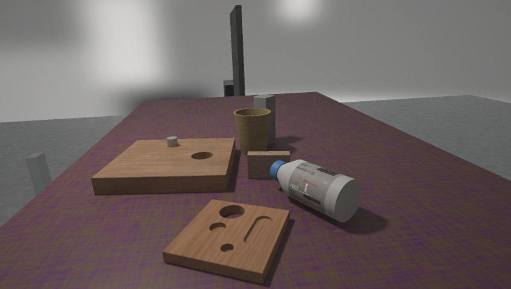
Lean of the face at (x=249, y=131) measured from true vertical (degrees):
8 degrees
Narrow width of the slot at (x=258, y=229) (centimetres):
2.0 cm
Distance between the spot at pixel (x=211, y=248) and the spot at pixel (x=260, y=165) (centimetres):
19.2 cm
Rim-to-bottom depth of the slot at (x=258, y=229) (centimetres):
0.3 cm
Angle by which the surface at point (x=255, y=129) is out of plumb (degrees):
8 degrees
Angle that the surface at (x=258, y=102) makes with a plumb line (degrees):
0 degrees
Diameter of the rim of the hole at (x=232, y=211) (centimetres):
3.1 cm
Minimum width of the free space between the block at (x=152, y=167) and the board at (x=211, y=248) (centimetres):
4.4 cm
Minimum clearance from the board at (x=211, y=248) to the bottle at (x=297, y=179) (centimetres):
2.4 cm
